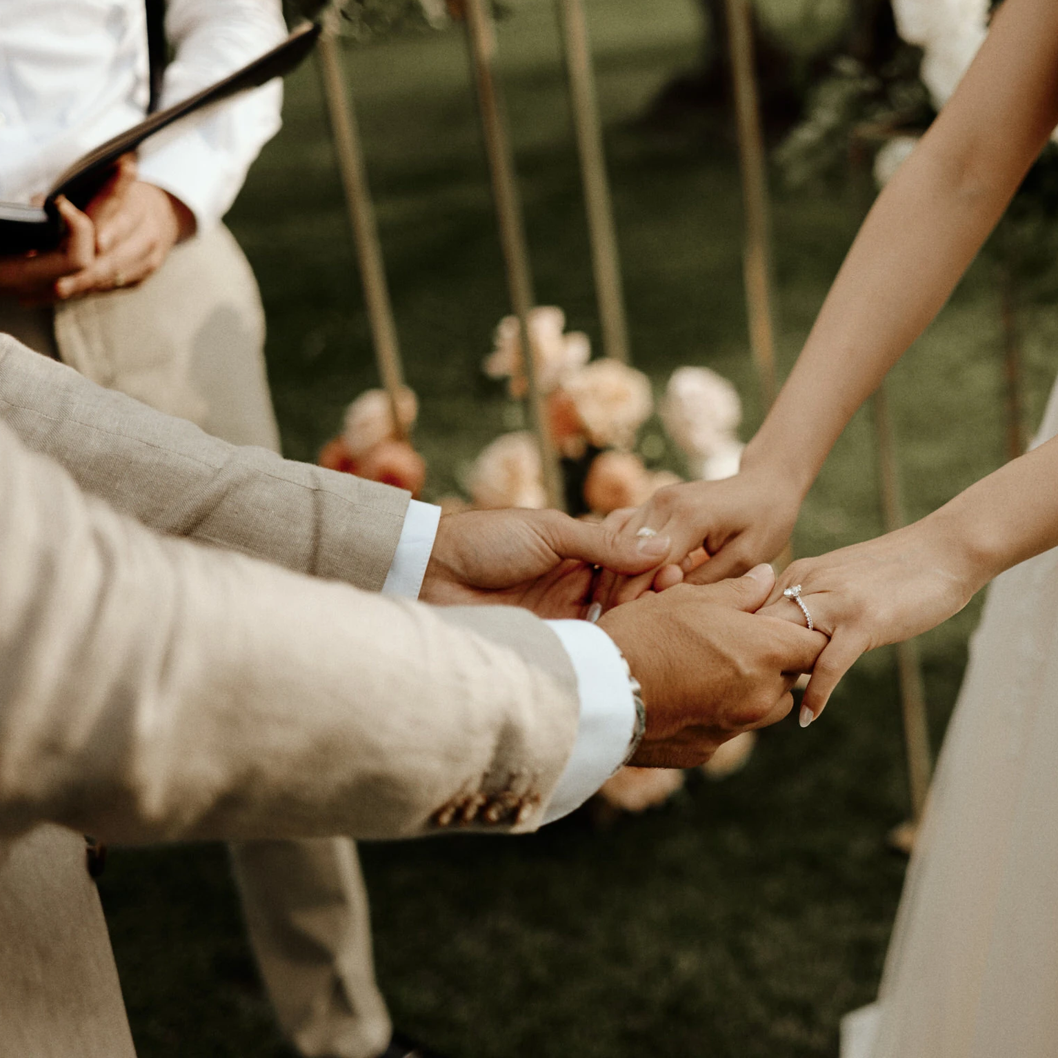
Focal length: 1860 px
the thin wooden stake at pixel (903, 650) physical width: 0.02 m.
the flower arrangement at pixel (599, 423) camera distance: 1.80 m.
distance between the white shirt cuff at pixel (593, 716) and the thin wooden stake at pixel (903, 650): 0.76 m.
